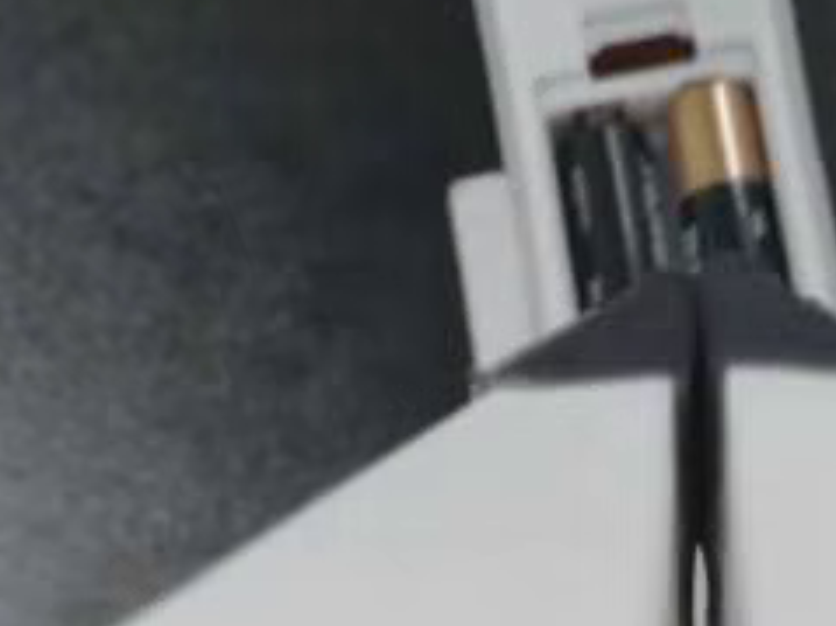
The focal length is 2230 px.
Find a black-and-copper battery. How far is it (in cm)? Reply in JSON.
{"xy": [718, 152], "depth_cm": 31.7}
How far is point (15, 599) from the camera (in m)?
0.33
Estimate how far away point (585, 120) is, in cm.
32.4
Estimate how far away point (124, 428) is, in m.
0.34
